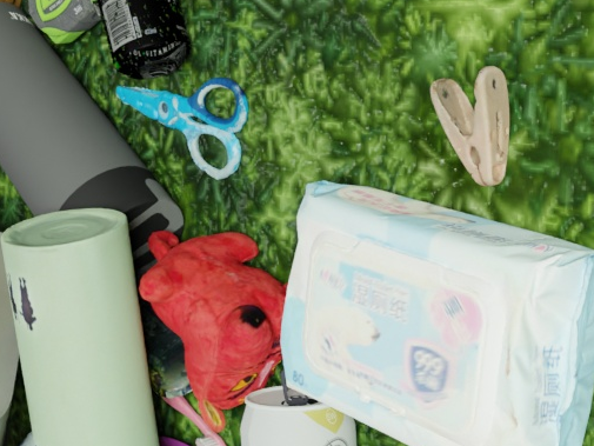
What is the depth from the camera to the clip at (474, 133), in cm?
54.0
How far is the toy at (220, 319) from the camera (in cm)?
66.4
